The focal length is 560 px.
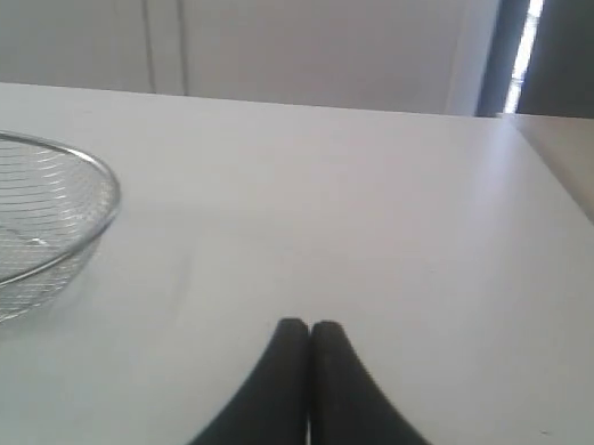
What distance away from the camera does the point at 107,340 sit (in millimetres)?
342

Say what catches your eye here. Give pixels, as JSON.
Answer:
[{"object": "basket", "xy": [100, 209]}]

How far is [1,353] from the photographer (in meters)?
0.333

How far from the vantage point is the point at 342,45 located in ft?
3.162

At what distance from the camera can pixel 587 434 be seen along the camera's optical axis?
292 mm

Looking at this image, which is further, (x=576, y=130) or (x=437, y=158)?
(x=576, y=130)

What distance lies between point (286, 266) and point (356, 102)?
0.668 m

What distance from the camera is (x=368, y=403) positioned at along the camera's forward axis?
82 millimetres

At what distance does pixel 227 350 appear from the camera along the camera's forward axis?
33.5cm

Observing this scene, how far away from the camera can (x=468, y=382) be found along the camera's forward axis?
31.9 cm

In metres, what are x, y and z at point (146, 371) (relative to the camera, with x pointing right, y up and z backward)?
(-0.085, -0.084, -0.322)

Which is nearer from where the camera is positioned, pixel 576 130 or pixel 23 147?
pixel 23 147

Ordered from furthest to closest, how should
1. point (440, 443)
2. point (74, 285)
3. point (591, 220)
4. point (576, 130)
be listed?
1. point (576, 130)
2. point (591, 220)
3. point (74, 285)
4. point (440, 443)

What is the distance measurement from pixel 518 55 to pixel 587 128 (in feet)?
1.010

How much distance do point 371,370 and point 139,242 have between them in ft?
0.668

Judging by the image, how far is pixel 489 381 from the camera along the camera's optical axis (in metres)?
0.320

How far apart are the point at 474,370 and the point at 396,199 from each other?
0.200m

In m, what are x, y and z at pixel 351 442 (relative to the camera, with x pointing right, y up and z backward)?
(0.007, -0.028, -0.072)
